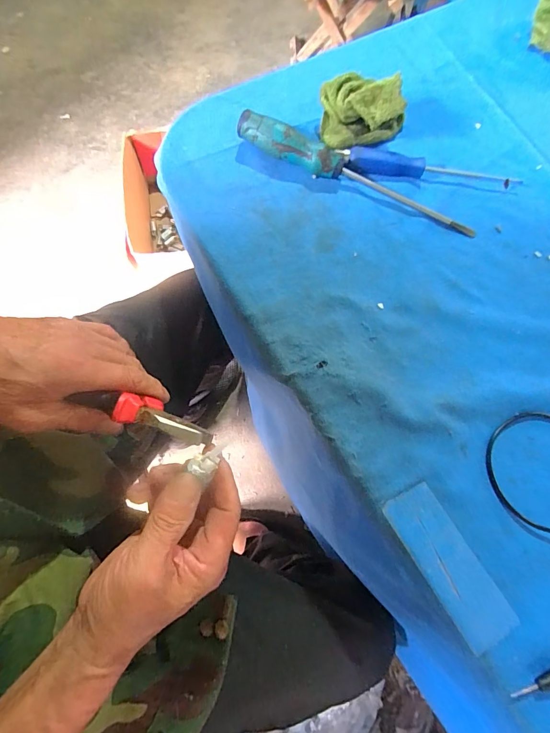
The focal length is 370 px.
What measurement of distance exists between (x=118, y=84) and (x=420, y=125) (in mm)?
1305

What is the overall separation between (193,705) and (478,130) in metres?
0.64

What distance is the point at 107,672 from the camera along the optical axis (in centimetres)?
22.8

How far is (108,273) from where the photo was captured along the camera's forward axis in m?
1.14

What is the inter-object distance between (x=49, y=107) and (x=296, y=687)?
164.5 centimetres

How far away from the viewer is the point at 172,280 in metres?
0.52

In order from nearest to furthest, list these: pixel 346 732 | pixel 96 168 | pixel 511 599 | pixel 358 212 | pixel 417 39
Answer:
pixel 511 599
pixel 358 212
pixel 417 39
pixel 346 732
pixel 96 168

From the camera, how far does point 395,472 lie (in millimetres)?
293

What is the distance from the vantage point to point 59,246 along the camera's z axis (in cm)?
111.8

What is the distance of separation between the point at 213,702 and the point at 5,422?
12.11 inches

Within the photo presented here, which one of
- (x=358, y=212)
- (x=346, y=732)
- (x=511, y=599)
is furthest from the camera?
(x=346, y=732)

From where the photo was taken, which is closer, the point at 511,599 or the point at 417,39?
the point at 511,599

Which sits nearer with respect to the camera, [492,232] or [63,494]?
[63,494]

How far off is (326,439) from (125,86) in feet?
5.05

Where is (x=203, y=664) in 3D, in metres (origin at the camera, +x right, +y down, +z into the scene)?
(-0.066, 0.274, 0.342)

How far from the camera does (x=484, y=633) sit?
0.26m

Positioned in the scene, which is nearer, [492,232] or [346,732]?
[492,232]

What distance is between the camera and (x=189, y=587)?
24.4 centimetres

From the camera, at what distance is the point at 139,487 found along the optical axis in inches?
10.72

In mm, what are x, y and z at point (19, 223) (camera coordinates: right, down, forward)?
(-762, -429, 1113)

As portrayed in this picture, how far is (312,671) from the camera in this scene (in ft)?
1.27

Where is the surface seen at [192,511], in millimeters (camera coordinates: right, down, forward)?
(-55, 97, 249)

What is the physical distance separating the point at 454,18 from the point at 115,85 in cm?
123.1
